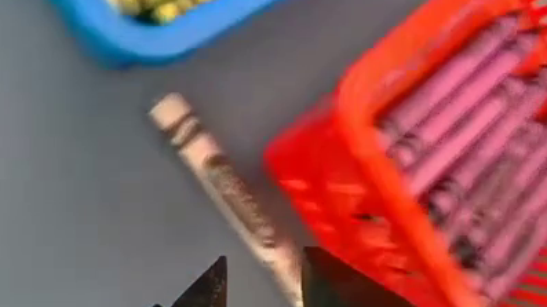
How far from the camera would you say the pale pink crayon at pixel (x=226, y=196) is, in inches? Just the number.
4.6
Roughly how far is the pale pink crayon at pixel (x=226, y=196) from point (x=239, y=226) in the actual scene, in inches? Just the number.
0.4
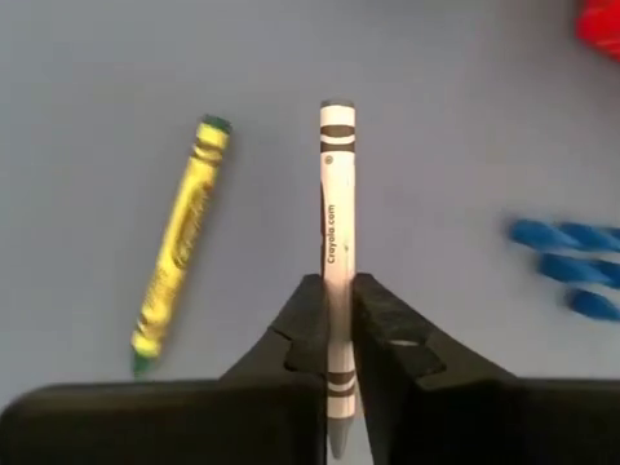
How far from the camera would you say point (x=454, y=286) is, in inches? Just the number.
6.6
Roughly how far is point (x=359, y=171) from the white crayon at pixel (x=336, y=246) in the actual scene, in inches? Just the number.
2.3
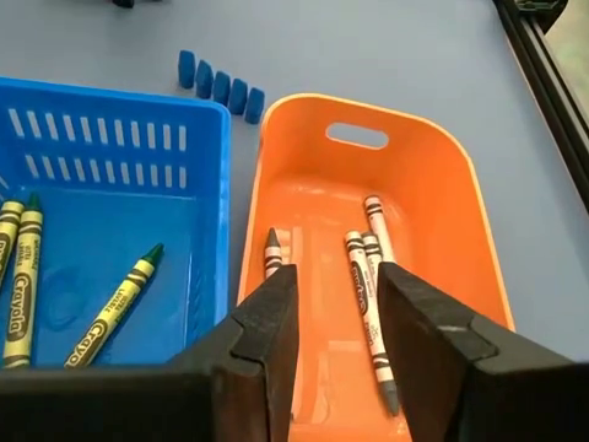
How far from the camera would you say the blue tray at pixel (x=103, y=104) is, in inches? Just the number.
6.7
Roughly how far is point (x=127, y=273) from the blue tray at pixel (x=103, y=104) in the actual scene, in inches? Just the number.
3.0
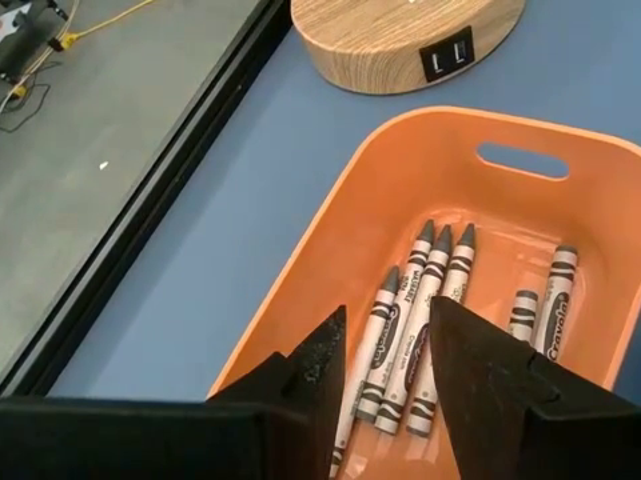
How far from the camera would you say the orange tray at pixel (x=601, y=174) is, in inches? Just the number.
5.3
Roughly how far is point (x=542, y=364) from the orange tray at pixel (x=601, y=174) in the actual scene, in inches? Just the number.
3.8
